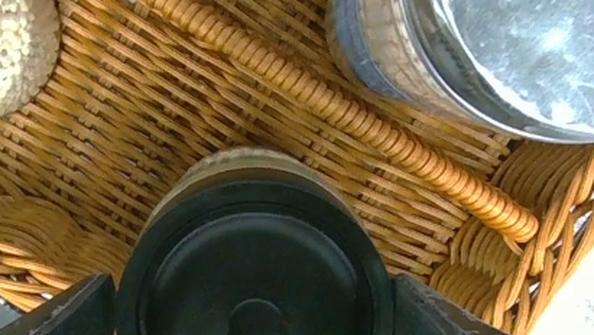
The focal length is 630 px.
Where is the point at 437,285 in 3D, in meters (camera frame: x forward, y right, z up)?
(0.246, 0.054, -0.046)

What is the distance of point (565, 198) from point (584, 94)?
0.12 m

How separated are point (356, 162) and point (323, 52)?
0.04 metres

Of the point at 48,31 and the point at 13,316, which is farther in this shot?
the point at 13,316

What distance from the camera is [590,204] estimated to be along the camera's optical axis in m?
0.20

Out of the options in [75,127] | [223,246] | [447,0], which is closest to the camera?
[447,0]

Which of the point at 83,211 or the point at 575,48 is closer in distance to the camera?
the point at 575,48

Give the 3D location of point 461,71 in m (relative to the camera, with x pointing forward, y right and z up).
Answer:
(0.096, 0.024, 0.014)

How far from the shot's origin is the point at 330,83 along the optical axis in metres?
0.24

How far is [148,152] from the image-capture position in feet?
0.79

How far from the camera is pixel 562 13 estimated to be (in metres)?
0.09

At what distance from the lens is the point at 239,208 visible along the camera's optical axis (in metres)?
0.13

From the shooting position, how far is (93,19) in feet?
0.76

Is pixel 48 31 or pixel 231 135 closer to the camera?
pixel 48 31

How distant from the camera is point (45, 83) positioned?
228 mm

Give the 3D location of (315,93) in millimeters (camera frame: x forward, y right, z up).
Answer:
(186, 5, 21)

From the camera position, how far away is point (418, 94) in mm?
133

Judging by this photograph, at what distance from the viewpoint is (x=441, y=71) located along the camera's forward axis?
10.2 centimetres

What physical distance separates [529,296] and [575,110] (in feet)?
0.41

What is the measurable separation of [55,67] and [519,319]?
0.18 m

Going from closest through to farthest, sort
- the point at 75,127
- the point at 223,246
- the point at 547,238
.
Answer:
the point at 223,246, the point at 547,238, the point at 75,127

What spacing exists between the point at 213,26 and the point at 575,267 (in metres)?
0.13

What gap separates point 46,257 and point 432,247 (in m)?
0.15
